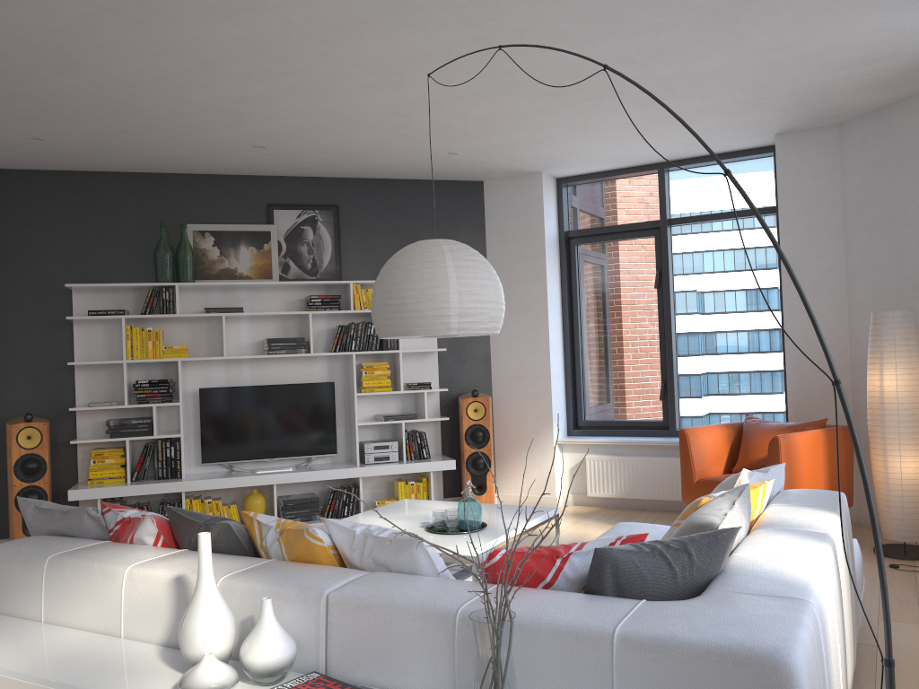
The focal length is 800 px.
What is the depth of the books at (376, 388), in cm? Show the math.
Edge pixels: (361, 389), (391, 387)
Actual span ≈ 26.1 cm
Span in pixels = sqrt((391 - 361)^2 + (389 - 387)^2) = 30 px
Depth = focal length * actual span / span in pixels = 800 * 26.1 / 30 = 696.0 cm
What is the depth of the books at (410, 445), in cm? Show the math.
Edge pixels: (409, 430), (411, 460)
Actual span ≈ 25.7 cm
Span in pixels = sqrt((411 - 409)^2 + (460 - 430)^2) = 30 px
Depth = focal length * actual span / span in pixels = 800 * 25.7 / 30 = 685.3 cm
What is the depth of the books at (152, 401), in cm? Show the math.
Edge pixels: (136, 401), (173, 400)
Actual span ≈ 29.0 cm
Span in pixels = sqrt((173 - 136)^2 + (401 - 400)^2) = 37 px
Depth = focal length * actual span / span in pixels = 800 * 29.0 / 37 = 627.0 cm
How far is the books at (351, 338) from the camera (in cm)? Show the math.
Edge pixels: (352, 322), (350, 351)
Actual span ≈ 24.5 cm
Span in pixels = sqrt((352 - 350)^2 + (351 - 322)^2) = 29 px
Depth = focal length * actual span / span in pixels = 800 * 24.5 / 29 = 675.9 cm
